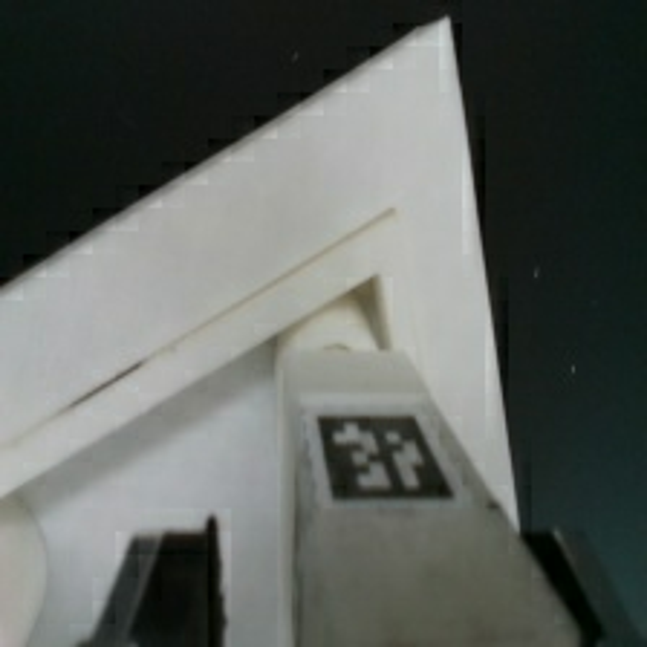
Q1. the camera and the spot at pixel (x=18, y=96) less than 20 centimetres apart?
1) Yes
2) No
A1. 1

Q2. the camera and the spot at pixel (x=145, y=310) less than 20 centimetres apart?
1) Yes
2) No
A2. 1

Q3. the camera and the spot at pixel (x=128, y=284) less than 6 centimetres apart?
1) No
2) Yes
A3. 1

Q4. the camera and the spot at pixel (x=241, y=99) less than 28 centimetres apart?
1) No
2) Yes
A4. 2

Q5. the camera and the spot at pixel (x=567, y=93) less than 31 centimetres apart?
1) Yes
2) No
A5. 1

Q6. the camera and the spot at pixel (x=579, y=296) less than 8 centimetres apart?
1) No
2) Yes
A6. 1

